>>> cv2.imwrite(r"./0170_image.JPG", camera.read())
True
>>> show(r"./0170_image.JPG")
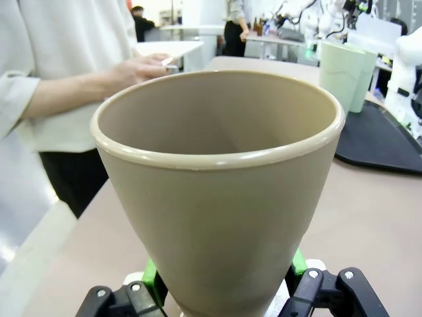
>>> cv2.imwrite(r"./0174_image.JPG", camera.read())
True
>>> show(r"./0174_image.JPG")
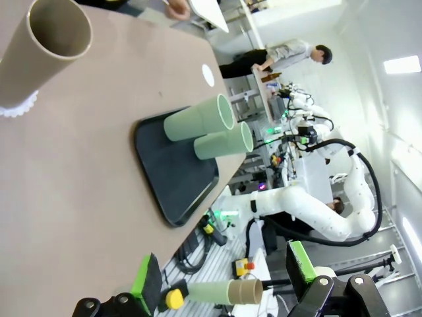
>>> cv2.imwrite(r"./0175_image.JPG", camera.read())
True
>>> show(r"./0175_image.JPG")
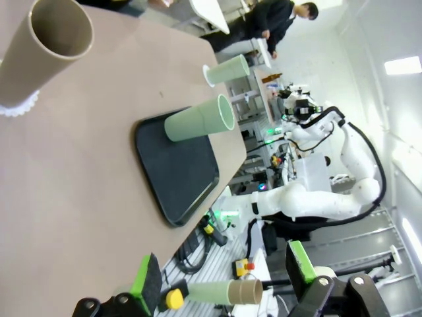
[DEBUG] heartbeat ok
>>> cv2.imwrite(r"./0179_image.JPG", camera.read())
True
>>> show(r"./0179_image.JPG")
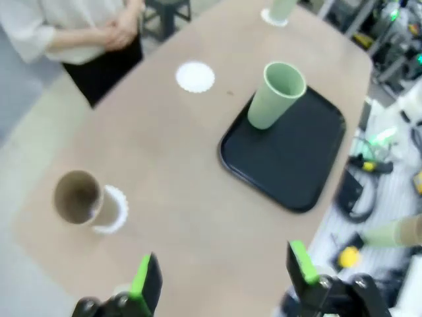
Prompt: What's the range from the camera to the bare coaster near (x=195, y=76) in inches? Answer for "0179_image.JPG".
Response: About 23.2 inches

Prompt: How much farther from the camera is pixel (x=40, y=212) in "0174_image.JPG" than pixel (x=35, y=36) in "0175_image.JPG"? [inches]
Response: 4.7 inches

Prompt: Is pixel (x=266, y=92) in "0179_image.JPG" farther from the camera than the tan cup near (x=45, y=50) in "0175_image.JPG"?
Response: Yes

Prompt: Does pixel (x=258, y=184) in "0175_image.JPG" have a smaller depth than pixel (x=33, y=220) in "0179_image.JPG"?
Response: No

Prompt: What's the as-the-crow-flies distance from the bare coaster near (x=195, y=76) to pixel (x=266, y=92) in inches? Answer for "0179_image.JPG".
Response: About 9.0 inches

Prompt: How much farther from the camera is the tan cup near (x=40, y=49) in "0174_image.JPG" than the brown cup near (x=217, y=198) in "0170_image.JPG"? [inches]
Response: 4.2 inches

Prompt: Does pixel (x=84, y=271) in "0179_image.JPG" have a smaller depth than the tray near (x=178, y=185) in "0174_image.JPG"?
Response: Yes

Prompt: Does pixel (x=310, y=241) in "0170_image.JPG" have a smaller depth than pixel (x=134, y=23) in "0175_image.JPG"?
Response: Yes

